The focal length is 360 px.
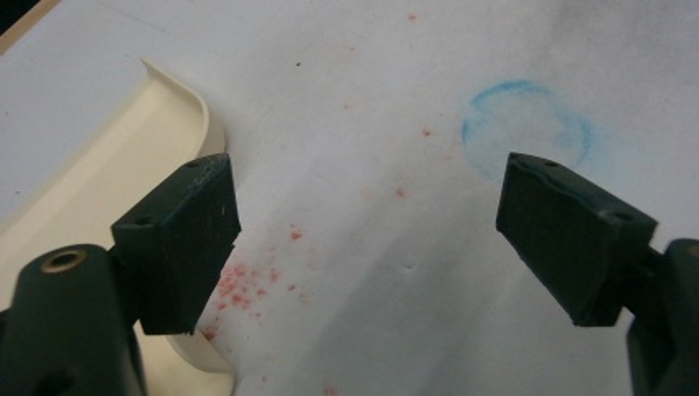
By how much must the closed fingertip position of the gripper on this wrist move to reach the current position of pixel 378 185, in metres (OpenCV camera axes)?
(0.007, -0.001, 0.039)

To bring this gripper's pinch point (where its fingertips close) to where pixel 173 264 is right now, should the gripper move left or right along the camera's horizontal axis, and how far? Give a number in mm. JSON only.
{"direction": "left", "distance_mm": 41}

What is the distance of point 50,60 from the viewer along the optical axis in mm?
271

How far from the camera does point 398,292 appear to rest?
126 mm

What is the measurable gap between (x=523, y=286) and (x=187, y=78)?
208 millimetres

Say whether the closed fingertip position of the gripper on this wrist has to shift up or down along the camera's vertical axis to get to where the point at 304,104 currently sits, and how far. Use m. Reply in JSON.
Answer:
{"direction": "up", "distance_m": 0.042}

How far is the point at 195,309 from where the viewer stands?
0.268ft

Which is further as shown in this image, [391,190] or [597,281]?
[391,190]

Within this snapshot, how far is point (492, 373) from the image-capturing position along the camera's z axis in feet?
0.355

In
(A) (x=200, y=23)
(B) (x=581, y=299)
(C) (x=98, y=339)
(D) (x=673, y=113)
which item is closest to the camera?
(C) (x=98, y=339)

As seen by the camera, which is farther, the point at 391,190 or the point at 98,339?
the point at 391,190

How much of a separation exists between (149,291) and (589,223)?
8.9 cm

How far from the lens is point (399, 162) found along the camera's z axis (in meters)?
0.148

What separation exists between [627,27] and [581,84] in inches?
1.33

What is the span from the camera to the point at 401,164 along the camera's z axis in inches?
5.82

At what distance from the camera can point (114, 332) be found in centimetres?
5.4

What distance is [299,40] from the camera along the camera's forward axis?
199mm

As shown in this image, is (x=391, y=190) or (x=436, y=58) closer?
(x=391, y=190)

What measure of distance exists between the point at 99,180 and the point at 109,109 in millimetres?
56

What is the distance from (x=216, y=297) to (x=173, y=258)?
0.080 m

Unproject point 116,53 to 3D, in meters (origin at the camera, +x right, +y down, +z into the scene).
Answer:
(-0.164, -0.101, 0.249)

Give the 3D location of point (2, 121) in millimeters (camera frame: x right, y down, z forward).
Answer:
(-245, -54, 251)

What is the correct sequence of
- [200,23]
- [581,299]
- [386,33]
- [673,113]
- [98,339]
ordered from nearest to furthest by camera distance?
1. [98,339]
2. [581,299]
3. [673,113]
4. [386,33]
5. [200,23]

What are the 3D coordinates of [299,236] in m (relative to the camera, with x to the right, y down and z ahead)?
(-0.021, 0.016, 0.147)

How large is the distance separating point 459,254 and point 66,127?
0.818 feet

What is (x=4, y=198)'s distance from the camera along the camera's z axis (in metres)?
0.212

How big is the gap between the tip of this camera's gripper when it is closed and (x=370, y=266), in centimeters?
3.9
